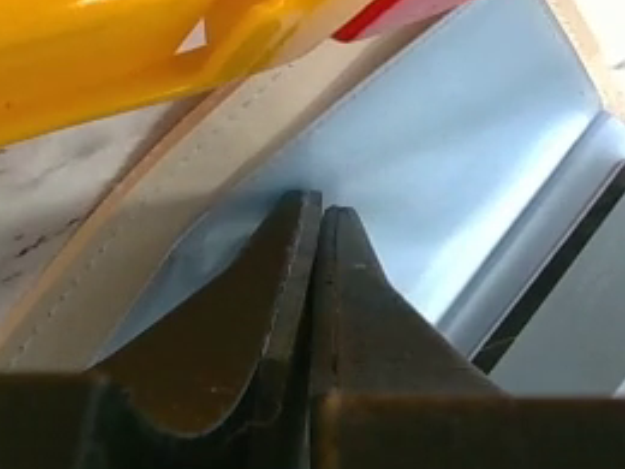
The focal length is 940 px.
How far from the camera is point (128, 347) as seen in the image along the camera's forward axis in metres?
0.091

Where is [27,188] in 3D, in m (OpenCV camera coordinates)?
(-0.039, -0.006, 0.129)

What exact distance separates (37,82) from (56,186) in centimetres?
5.0

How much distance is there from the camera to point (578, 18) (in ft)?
0.563

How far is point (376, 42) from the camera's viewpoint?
0.146m

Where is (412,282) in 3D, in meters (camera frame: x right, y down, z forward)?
(0.019, 0.009, 0.177)

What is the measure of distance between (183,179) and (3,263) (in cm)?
2.7

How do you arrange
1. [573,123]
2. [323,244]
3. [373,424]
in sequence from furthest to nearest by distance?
[573,123]
[323,244]
[373,424]

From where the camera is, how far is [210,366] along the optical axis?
8.6 cm

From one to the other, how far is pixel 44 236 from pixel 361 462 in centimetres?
10.9

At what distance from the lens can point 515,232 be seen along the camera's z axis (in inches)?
7.22

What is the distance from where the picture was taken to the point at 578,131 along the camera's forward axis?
18.2 cm

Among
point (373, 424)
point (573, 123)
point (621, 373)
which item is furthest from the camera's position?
point (621, 373)

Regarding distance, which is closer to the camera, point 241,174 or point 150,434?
point 150,434

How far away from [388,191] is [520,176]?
0.032 m

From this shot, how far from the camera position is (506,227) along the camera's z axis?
18.2cm

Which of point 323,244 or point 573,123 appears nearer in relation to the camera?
point 323,244

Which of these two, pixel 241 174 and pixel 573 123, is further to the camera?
pixel 573 123

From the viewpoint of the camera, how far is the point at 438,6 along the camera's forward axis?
0.355 feet

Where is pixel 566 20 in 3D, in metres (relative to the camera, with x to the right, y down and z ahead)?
(0.047, -0.039, 0.169)

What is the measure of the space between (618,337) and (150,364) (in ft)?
0.504

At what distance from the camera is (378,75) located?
14.8cm

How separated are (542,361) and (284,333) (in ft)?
0.393
